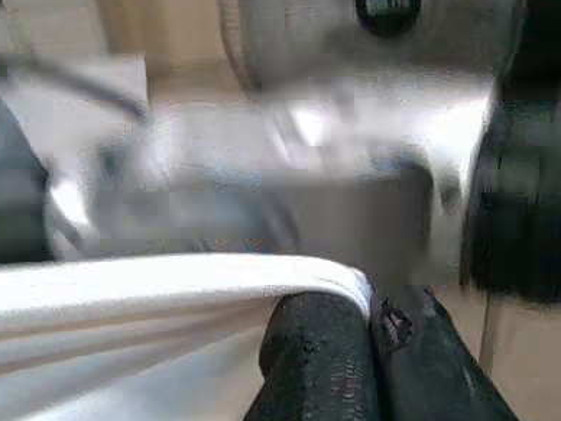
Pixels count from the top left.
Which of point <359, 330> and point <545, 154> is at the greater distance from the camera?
Ranking point <359, 330> and point <545, 154> by depth, the farther comes out as point <545, 154>.
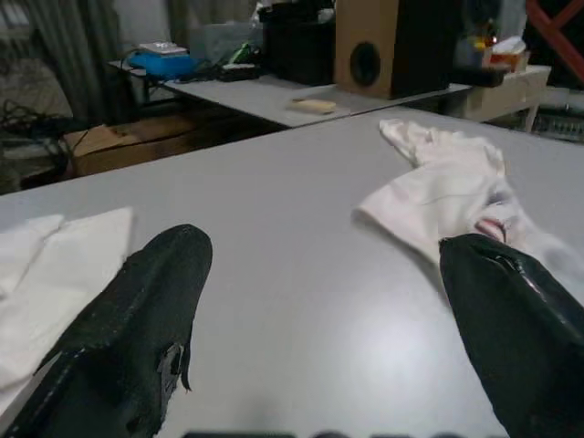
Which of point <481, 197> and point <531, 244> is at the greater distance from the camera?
Ranking point <481, 197> and point <531, 244> by depth, the farther comes out as point <481, 197>.
